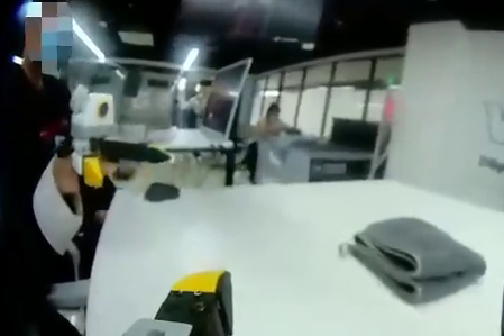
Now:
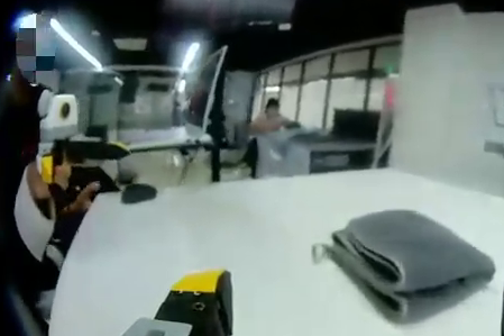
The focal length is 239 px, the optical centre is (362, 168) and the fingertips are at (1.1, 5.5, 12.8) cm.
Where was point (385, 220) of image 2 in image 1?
[401, 225]
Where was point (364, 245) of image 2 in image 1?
[383, 243]
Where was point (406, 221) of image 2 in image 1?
[418, 226]
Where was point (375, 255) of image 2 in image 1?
[394, 251]
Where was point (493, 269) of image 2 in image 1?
[484, 265]
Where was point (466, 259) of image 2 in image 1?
[462, 256]
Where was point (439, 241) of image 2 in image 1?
[443, 242]
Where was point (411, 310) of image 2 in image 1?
[424, 292]
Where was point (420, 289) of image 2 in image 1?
[430, 277]
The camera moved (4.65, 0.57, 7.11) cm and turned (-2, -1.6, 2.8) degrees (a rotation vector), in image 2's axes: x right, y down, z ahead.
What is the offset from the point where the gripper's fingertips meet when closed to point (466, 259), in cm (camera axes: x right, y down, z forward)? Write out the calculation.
Match in image 1: (462, 256)
Lens distortion: too large to triangulate
Estimated depth ≈ 25.2 cm
Right of the camera ≈ 12.4 cm
Down from the camera ≈ 10.8 cm
Offset = (right, down, depth) - fingertips = (12.4, 10.8, 25.2) - (1.1, 5.5, 12.8) = (11.3, 5.3, 12.4) cm
Is that point where the fingertips would close? no
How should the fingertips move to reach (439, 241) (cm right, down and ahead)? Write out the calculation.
Match in image 1: (443, 242)
Lens distortion: too large to triangulate
Estimated depth ≈ 29.0 cm
Right of the camera ≈ 10.0 cm
Down from the camera ≈ 9.4 cm
Offset = (right, down, depth) - fingertips = (10.0, 9.4, 29.0) - (1.1, 5.5, 12.8) = (8.9, 3.9, 16.2) cm
Is that point where the fingertips would close? no
